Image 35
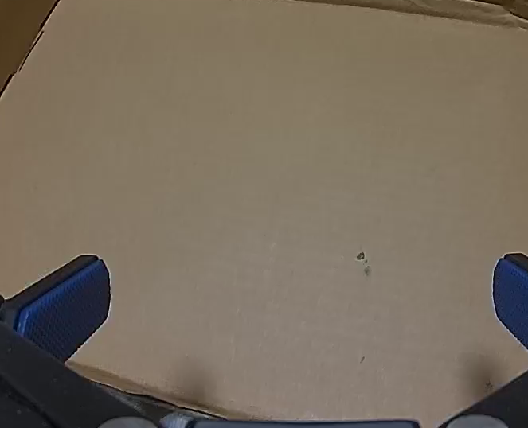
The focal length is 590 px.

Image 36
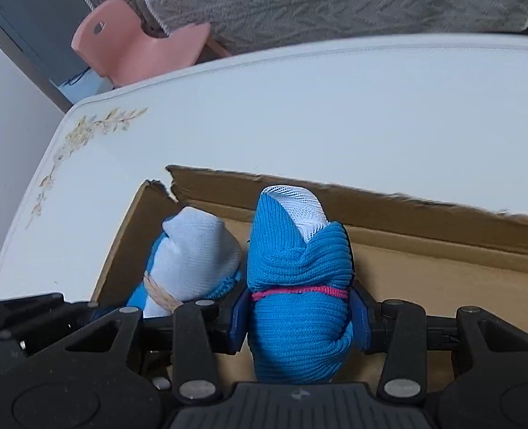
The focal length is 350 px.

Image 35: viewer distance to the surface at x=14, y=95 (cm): 31
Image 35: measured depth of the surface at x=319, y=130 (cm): 27
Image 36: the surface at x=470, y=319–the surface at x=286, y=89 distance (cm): 26
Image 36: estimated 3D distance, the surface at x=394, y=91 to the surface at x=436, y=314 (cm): 17
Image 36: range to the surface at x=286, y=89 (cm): 29
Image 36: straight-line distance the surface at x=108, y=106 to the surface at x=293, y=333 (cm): 42
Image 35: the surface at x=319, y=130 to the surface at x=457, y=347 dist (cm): 12
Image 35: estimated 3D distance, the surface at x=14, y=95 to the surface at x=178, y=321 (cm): 17
